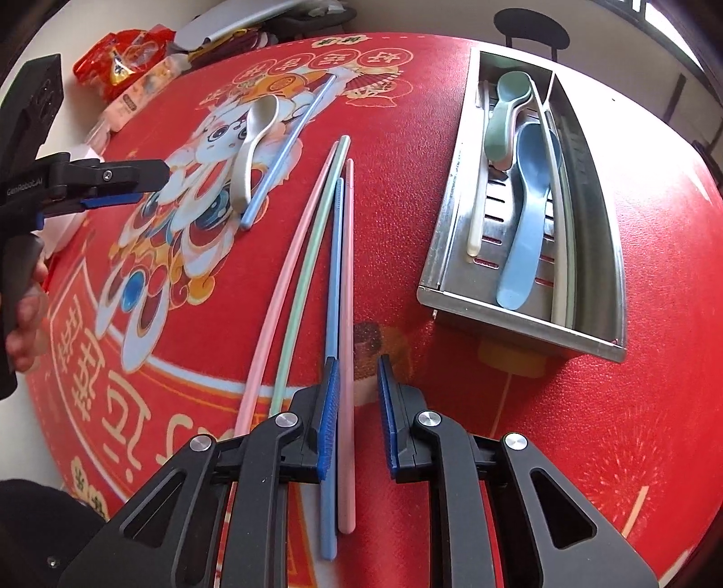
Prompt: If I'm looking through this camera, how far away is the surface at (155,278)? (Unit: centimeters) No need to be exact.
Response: About 19 centimeters from the camera.

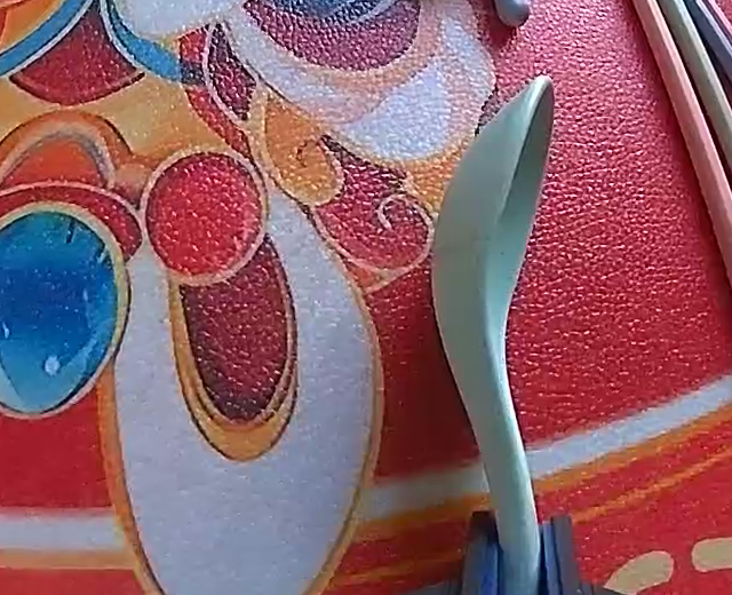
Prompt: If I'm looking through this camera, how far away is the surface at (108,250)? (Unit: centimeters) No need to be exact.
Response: About 13 centimeters from the camera.

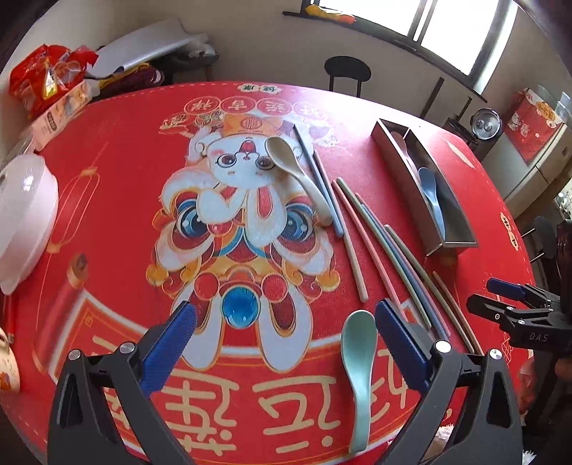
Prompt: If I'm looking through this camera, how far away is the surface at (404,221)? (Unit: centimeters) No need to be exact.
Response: About 28 centimeters from the camera.

